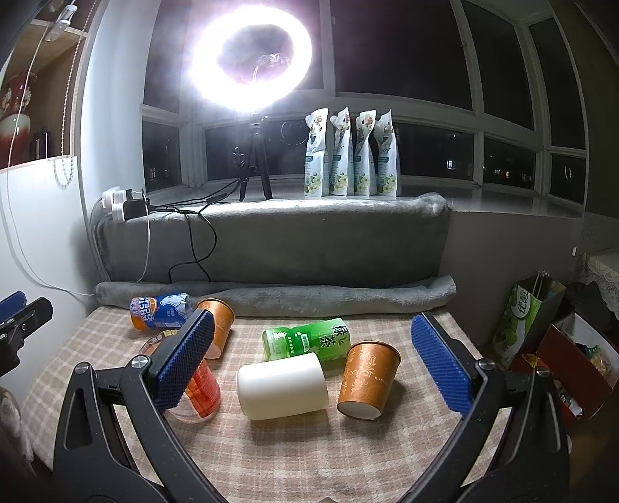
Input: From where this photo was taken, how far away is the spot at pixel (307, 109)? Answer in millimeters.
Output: Maybe 1010 mm.
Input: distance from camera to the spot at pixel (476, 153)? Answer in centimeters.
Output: The camera is 106.1 cm from the spot at pixel (476, 153).
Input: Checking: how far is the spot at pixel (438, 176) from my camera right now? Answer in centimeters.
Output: It's roughly 114.1 cm from the lens.
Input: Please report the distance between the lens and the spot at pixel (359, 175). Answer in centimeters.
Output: 56.9 cm or so.
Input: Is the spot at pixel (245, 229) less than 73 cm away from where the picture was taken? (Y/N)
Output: Y
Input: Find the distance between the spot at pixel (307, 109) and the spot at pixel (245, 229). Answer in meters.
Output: About 0.859 m apart.
